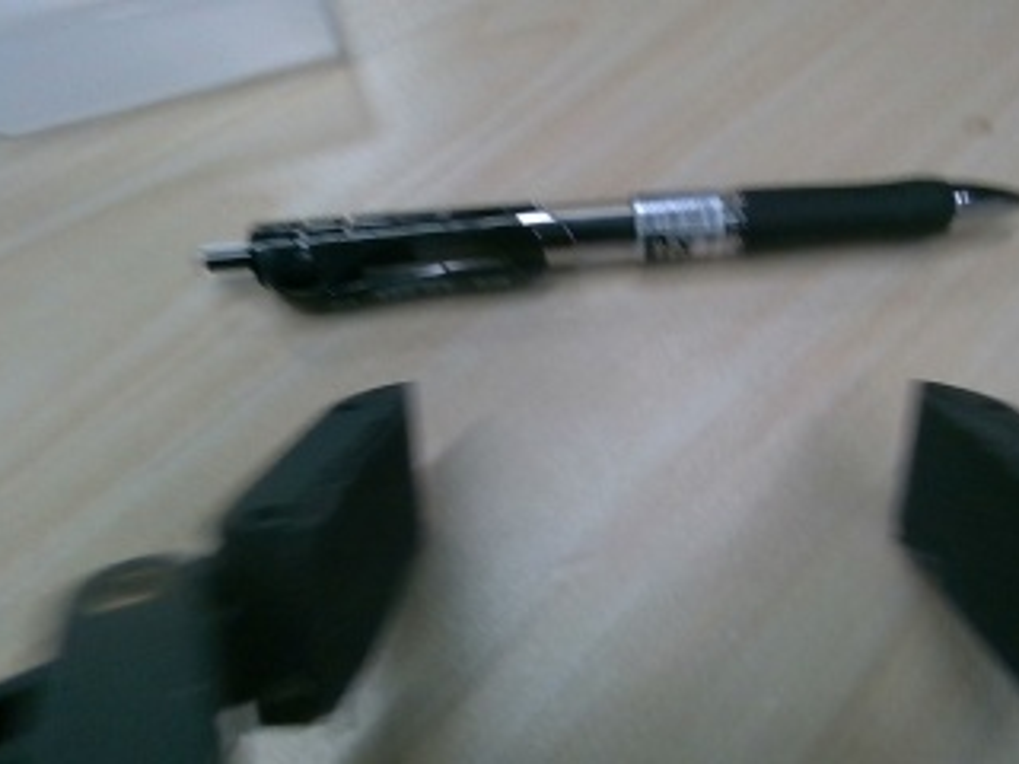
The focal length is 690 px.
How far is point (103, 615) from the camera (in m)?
0.056
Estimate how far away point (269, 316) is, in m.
0.123
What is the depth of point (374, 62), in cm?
15.8
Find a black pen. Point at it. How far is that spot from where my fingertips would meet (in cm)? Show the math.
Where the fingertips would meet: at (651, 428), depth ~ 11.4 cm
Black pen: at (396, 256), depth ~ 12.0 cm
Ahead = object depth - fingertip depth = 12.0 - 11.4 = 0.6 cm
Right of the fingertips ~ -4.4 cm
Down from the fingertips ~ -2.9 cm
Straight-line distance = sqrt(ahead**2 + right**2 + down**2) = sqrt(0.6**2 + (-4.4)**2 + (-2.9)**2) = 5.3 cm
